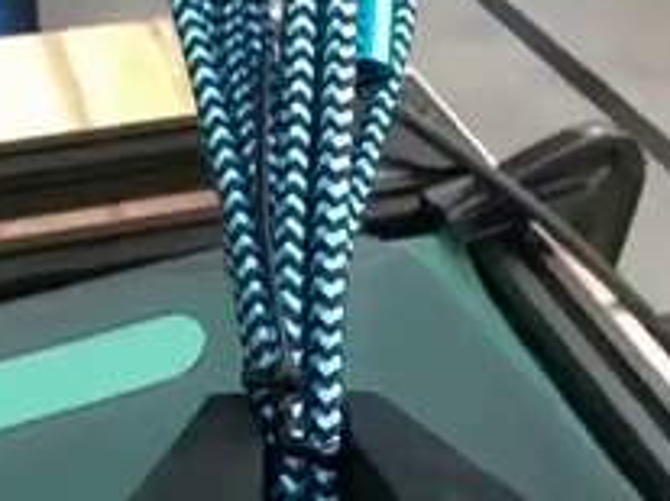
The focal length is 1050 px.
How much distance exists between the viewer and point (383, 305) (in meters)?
0.240

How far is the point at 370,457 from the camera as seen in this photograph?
0.295ft

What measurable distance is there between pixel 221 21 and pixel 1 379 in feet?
0.414

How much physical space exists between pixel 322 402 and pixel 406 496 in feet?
0.056

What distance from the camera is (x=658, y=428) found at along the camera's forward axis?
278 millimetres

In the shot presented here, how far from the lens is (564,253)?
33.3cm

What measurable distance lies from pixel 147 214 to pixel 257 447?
0.245 meters

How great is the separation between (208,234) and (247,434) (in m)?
0.238

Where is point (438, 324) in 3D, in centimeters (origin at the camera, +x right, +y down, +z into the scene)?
(2.2, 1.6, 23.7)

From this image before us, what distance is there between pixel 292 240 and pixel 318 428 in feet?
0.058

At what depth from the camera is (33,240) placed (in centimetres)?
31.2

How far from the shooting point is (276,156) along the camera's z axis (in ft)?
0.336

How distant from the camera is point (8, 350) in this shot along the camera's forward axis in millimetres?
205

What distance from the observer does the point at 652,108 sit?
214.1 centimetres

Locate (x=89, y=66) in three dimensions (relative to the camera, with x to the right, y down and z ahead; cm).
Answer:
(-10.2, -7.6, 43.3)

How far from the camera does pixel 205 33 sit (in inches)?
4.31

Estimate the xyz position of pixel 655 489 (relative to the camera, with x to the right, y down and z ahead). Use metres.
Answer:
(0.077, 0.058, 0.266)

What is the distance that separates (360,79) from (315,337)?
1.10 inches
